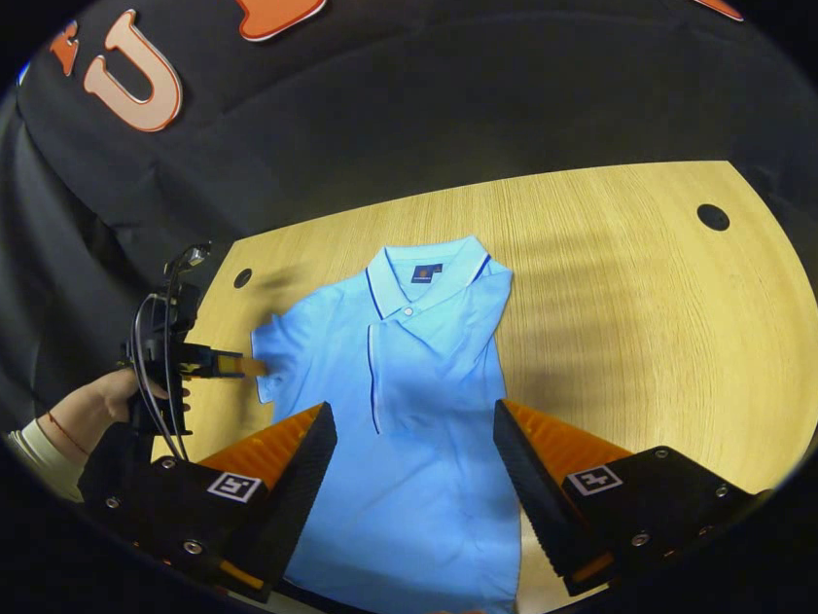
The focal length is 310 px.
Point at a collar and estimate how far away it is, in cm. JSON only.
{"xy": [466, 265], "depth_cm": 39.0}
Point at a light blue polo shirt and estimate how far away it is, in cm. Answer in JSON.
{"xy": [379, 347], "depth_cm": 36.6}
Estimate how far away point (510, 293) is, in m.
0.351
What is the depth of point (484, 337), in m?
0.316
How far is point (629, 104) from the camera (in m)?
0.265
